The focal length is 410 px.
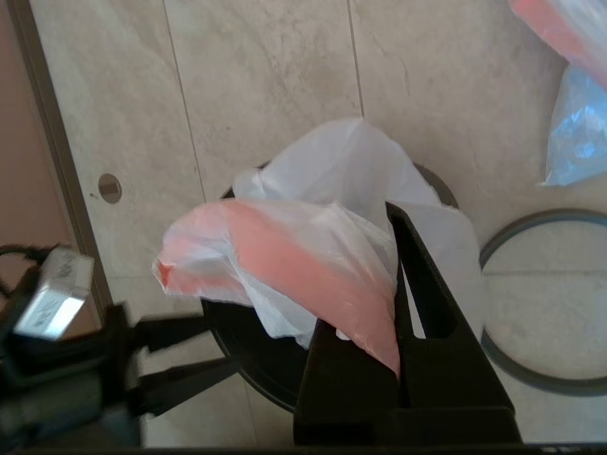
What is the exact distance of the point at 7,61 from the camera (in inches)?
31.39

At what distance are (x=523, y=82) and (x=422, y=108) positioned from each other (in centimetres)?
12.6

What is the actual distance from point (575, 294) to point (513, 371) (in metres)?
0.143

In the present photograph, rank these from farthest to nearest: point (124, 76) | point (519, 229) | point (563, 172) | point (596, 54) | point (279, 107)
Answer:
point (124, 76) → point (279, 107) → point (519, 229) → point (563, 172) → point (596, 54)

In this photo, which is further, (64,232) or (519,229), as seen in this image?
(64,232)

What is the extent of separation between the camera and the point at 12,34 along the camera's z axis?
80.9cm

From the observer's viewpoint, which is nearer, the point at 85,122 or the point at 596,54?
the point at 596,54

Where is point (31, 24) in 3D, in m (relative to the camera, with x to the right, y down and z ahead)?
(-0.518, -0.390, 0.821)

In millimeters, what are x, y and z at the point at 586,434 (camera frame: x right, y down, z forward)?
(400, 293, 530)

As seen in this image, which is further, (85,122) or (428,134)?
(85,122)

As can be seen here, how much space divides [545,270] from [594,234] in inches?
2.91

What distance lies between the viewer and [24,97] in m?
0.814

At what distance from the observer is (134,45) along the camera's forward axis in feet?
2.344

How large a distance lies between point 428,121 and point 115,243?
653mm

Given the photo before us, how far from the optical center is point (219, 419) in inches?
33.27

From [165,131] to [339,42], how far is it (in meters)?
0.345

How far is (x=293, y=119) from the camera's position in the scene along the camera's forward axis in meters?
0.608

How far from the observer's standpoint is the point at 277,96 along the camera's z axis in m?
0.612

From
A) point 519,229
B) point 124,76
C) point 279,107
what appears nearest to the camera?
point 519,229

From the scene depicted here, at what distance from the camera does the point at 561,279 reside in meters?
0.502

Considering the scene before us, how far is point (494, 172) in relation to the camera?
510 mm

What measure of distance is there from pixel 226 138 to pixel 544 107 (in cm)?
46.5

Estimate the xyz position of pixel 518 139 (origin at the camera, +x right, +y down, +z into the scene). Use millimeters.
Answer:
(272, -111, 488)
